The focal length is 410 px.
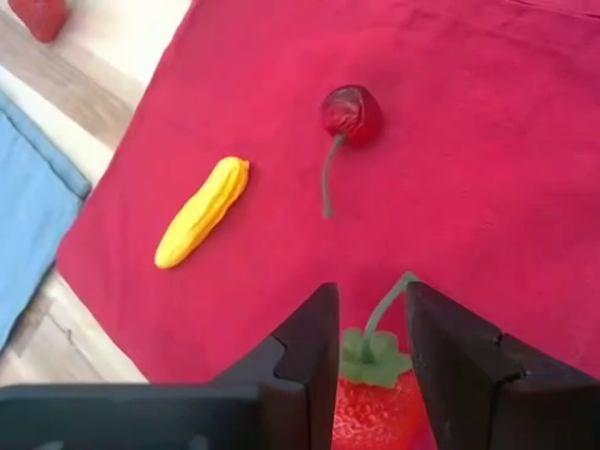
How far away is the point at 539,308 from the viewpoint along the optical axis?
12.5 cm

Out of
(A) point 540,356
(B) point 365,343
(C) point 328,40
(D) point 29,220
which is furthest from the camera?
(D) point 29,220

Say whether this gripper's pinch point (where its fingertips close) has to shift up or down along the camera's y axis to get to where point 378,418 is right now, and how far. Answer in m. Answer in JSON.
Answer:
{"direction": "down", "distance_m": 0.037}

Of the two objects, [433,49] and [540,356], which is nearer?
[540,356]

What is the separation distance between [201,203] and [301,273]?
58 mm

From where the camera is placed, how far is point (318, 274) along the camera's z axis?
6.47 inches

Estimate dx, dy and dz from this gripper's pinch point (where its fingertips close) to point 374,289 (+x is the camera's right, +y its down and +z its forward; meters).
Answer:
(0.009, 0.005, 0.044)

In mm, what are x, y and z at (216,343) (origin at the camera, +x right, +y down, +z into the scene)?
(-36, 52, 181)

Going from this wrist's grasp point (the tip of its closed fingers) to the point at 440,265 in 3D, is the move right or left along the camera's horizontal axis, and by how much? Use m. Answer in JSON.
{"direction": "right", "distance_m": 0.031}

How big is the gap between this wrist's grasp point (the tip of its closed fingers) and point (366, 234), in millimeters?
53

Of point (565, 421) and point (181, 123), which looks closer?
point (565, 421)

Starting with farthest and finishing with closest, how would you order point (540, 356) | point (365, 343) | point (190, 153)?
point (190, 153) → point (365, 343) → point (540, 356)

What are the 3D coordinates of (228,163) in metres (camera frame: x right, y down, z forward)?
(-0.032, -0.028, 0.185)

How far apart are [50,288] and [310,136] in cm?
17.9

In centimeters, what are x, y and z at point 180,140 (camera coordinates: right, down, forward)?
(-6.0, -4.3, 21.1)

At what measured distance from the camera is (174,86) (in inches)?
8.61

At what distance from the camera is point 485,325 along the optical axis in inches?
2.94

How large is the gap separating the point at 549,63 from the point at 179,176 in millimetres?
168

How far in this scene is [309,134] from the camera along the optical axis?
7.01 inches

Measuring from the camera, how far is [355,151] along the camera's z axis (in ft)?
0.55

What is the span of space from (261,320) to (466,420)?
0.378 ft

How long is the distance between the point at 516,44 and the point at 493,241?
7.5 centimetres

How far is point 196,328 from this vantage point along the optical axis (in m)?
0.19

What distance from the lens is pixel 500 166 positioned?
0.14 meters

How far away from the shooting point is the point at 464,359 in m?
0.07

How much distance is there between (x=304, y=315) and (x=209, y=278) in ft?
0.38

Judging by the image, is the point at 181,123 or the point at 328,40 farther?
the point at 181,123
